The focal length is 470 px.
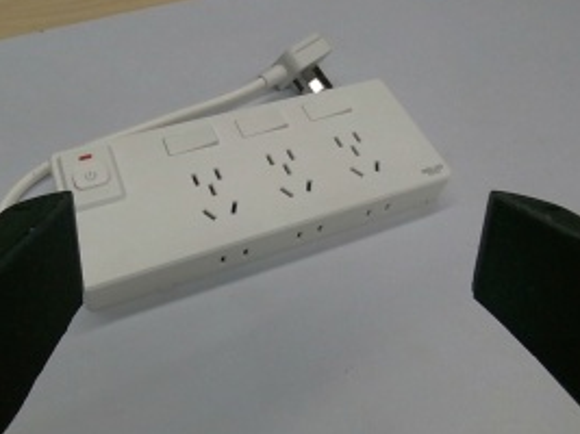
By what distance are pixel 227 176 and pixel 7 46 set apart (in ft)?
0.672

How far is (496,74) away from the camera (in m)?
0.375

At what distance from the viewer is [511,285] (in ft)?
0.307

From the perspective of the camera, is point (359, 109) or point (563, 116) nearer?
point (359, 109)

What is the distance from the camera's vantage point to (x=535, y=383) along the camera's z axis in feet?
0.810

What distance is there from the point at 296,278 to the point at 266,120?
0.314 feet

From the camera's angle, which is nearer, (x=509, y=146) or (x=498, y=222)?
(x=498, y=222)

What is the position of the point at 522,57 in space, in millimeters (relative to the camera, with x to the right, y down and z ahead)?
(184, -128, 391)

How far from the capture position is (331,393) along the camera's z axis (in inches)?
8.95

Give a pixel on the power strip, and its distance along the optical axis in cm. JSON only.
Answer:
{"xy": [255, 183], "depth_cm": 25.6}

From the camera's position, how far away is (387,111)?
30.0cm

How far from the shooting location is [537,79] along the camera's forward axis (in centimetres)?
37.9

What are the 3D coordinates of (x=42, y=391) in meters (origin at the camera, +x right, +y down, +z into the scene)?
(-0.113, 0.080, 0.206)

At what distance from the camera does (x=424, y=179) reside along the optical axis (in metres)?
0.276

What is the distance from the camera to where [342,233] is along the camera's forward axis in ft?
0.903

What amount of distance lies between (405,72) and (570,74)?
0.136 meters

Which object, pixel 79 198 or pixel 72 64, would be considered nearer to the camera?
pixel 79 198

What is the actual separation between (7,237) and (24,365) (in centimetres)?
2.1
